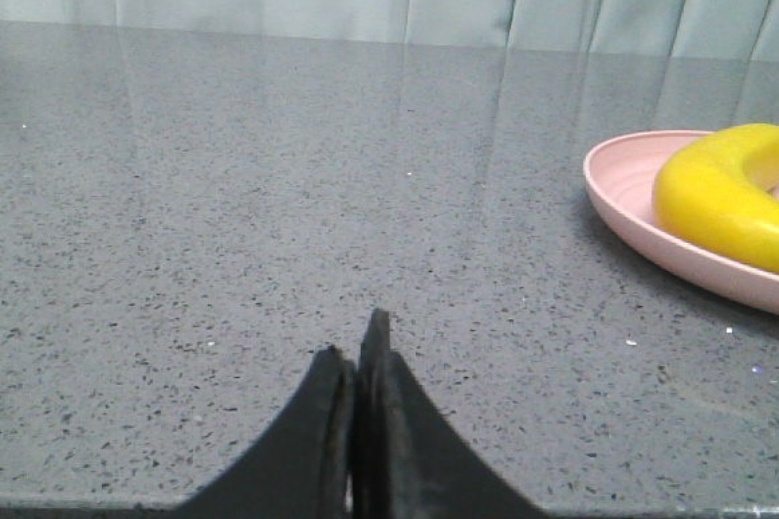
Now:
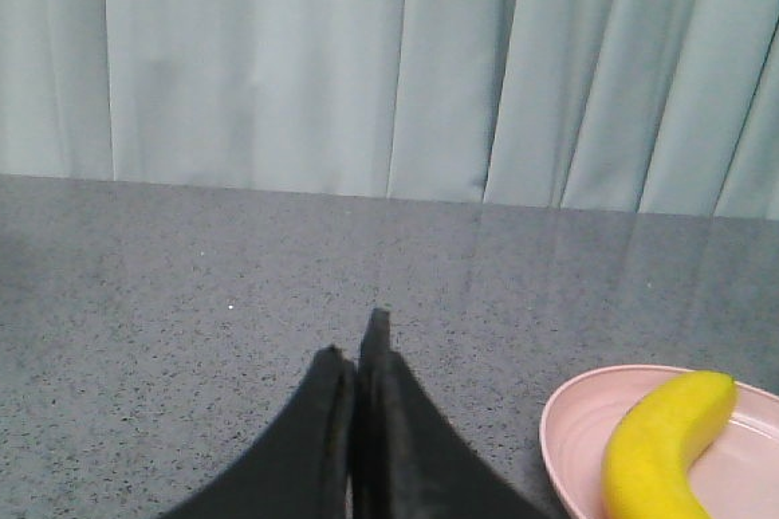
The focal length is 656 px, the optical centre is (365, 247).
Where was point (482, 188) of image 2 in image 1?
[505, 31]
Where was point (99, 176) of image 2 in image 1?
[102, 23]
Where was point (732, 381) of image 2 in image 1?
out of view
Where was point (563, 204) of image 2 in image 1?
[592, 49]
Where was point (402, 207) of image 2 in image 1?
[422, 50]
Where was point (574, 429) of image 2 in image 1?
[619, 177]
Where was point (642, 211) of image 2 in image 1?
[675, 55]
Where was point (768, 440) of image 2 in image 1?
out of view
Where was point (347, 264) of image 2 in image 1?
[366, 84]
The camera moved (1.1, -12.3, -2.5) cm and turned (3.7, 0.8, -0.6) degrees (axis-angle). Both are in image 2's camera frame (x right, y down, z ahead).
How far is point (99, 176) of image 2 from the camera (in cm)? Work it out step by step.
In image 1: (102, 23)
Lens distortion: small
Corrected for the turn = (102, 23) rotated by (-3.7, -0.8, 0.6) degrees = (99, 66)
Parallax in y = 66 − 176 = -110 px
Pixels from centre = 66 − 247 = -181 px
Depth = (focal length × move down − pixels from centre × move ahead) / parallax = (656 × (-12.3) − (-181) × (-2.5)) / (-110) = (-8068.8 − 452.5) / (-110) = -8521.3 / (-110) = 77.5 cm
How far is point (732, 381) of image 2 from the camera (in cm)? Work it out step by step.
In image 1: out of view, so can't triangulate
Estimated depth ≈ 41.3 cm
